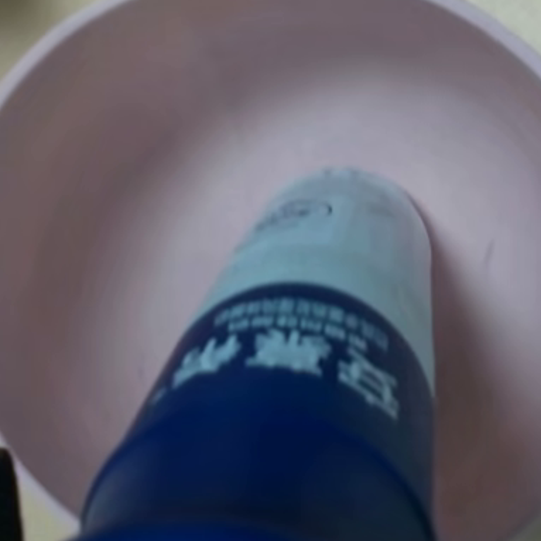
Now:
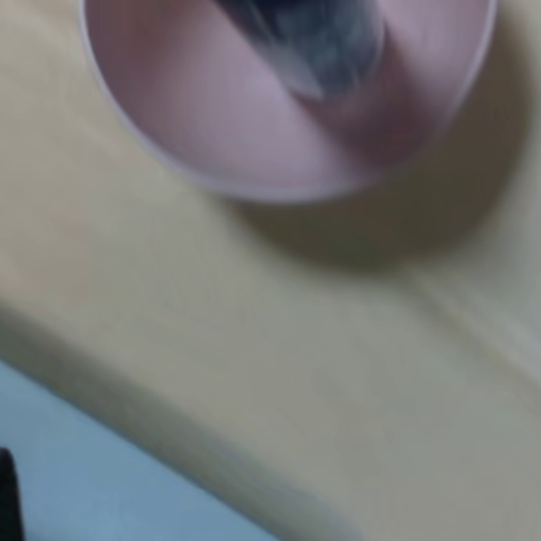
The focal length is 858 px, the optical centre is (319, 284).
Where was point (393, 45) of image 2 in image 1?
[438, 251]
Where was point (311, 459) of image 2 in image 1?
out of view
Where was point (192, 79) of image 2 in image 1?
[137, 302]
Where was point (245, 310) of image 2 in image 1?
out of view
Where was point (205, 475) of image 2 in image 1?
out of view
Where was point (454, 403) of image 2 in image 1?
out of view
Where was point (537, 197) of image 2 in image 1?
out of view
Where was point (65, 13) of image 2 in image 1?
out of view
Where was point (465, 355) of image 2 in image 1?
out of view
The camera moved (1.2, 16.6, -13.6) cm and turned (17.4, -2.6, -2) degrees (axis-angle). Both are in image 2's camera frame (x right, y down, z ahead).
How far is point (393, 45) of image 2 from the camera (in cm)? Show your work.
Match in image 1: (438, 251)
Lens distortion: small
Corrected for the turn = (438, 251) rotated by (-17.4, 2.6, 2) degrees = (480, 523)
Disparity in y = 523 - 45 = 478 px
Pixels from centre = 523 - 284 = 239 px
Depth = (focal length * move down - pixels from centre * move ahead) / disparity = (858 * 16.6 - 239 * (-13.6)) / 478 = (14242.8 - (-3250.4)) / 478 = 17493.2 / 478 = 36.6 cm
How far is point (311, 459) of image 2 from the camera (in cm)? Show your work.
Match in image 1: out of view, so can't triangulate
Depth: about 38.3 cm
